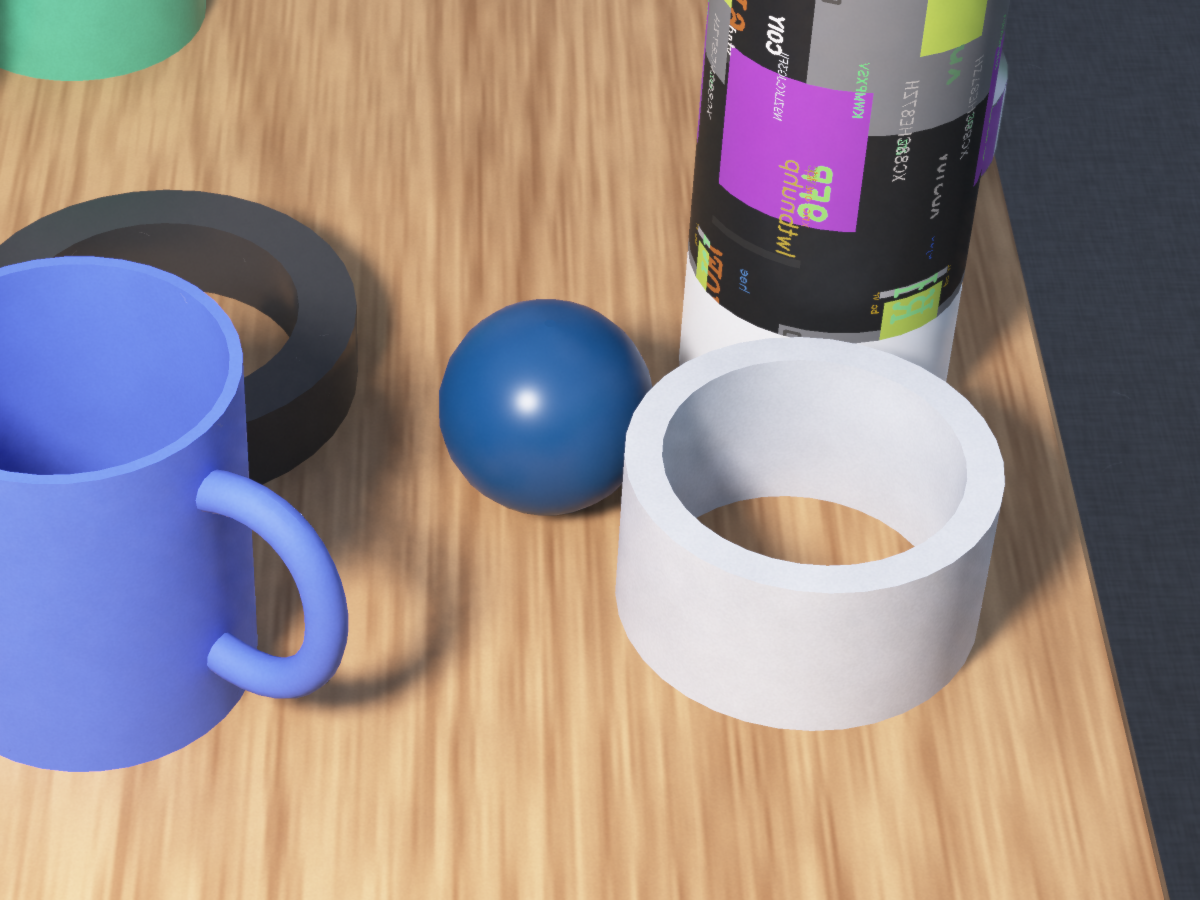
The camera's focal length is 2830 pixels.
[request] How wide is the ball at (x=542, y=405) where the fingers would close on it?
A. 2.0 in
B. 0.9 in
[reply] A.
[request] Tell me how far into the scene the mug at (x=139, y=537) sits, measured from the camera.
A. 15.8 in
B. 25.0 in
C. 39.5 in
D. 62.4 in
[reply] B.
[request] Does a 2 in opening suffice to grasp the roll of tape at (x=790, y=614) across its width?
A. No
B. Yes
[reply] A.
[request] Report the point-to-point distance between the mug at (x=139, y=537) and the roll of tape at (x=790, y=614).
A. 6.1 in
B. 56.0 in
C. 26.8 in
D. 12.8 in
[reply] A.
